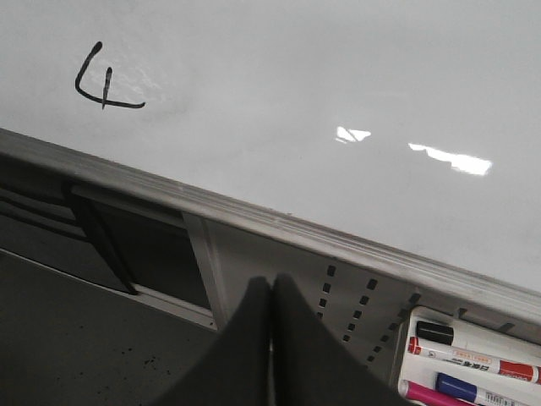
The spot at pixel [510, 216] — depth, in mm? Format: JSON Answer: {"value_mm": 245}
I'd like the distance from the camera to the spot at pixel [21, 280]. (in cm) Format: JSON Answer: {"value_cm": 116.1}
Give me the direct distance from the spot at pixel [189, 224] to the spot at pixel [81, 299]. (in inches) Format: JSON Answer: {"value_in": 35.1}
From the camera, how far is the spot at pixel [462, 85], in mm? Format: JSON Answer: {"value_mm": 237}
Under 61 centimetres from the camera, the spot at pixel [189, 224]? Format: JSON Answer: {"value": true}
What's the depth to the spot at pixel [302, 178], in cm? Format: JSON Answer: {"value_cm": 27.3}
